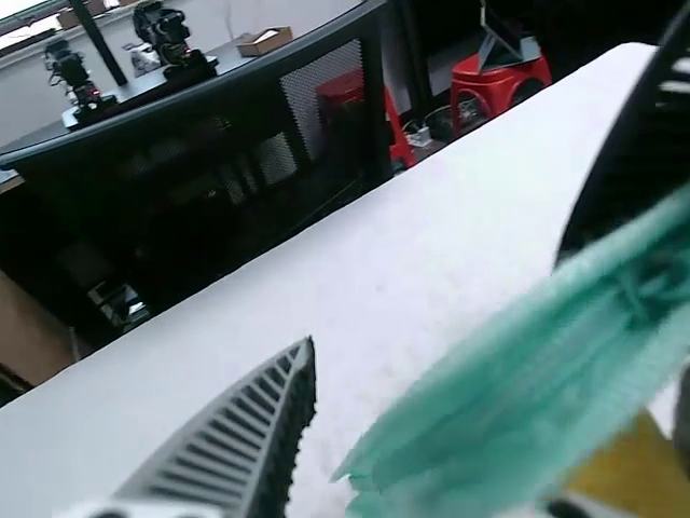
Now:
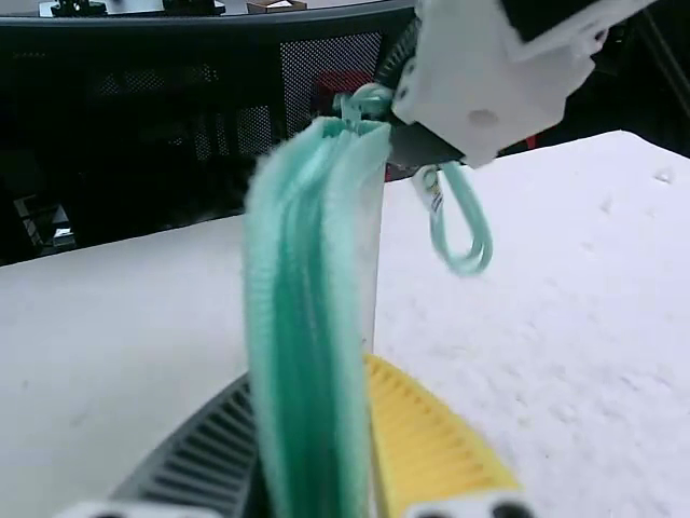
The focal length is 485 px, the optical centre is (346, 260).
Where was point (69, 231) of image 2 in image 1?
[141, 304]
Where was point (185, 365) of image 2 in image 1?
hidden
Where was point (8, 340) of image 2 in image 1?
[115, 413]
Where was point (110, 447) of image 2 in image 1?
hidden
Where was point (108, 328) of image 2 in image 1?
[193, 381]
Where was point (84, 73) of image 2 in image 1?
[116, 171]
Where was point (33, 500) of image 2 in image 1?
out of view
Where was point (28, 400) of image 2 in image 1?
[145, 458]
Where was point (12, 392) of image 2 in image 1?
[130, 455]
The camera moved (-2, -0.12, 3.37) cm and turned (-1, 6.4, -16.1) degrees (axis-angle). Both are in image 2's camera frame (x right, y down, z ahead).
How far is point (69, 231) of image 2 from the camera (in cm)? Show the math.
Same point in image 1: (141, 304)
Lens distortion: small
With the camera's turn undone = (141, 304) rotated by (1, -6.4, 16.1) degrees = (71, 228)
Disparity in y = 228 − 231 = -3 px, too small to triangulate
Depth ≈ 66.0 cm
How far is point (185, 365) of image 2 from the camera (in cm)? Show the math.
Same point in image 1: hidden, so can't triangulate
Depth ≈ 35.0 cm
